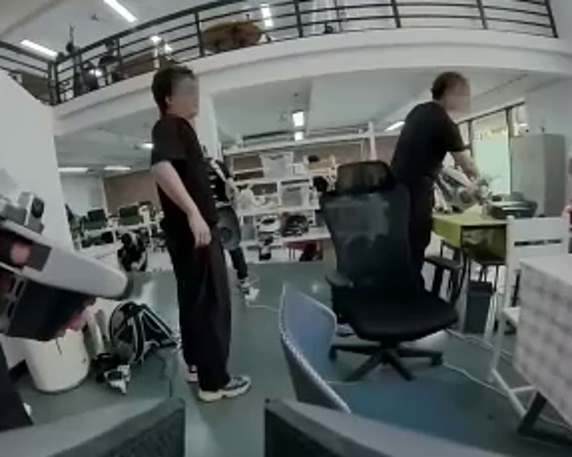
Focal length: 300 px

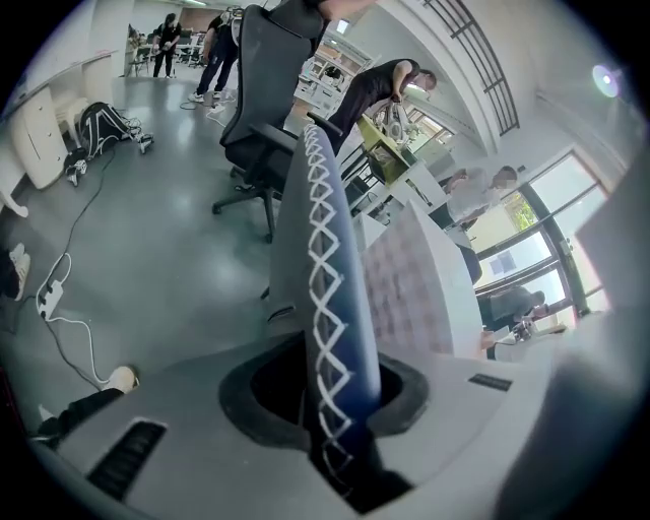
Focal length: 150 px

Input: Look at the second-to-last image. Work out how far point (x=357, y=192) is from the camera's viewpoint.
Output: 1.66 m from the camera.
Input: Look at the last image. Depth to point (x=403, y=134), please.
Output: 1.19 m or so.
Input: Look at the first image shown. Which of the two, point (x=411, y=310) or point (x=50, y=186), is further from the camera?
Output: I think point (x=50, y=186).
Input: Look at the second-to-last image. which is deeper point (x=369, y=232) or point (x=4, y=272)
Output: I think point (x=369, y=232).
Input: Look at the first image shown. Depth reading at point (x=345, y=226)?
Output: It's 1.65 m away.
